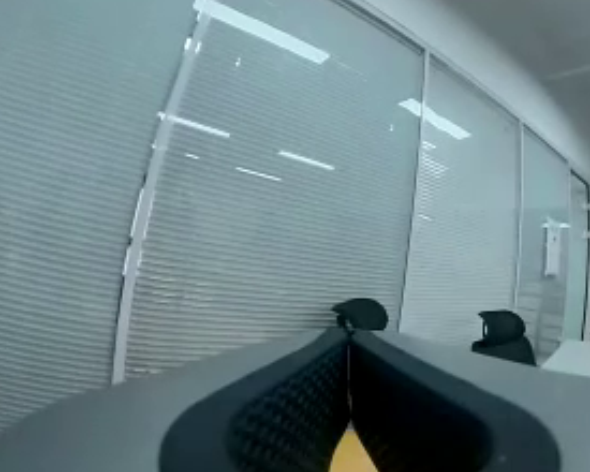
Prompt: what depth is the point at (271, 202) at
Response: roughly 1149 mm

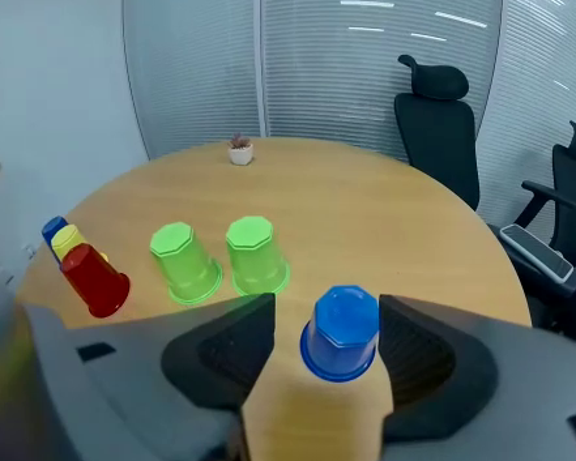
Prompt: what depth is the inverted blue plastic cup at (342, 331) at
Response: roughly 130 mm

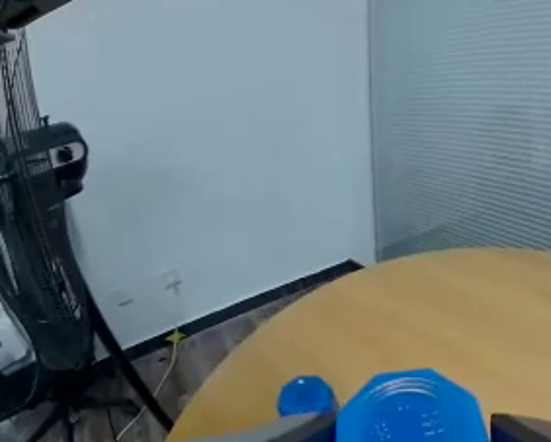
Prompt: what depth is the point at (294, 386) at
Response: roughly 242 mm

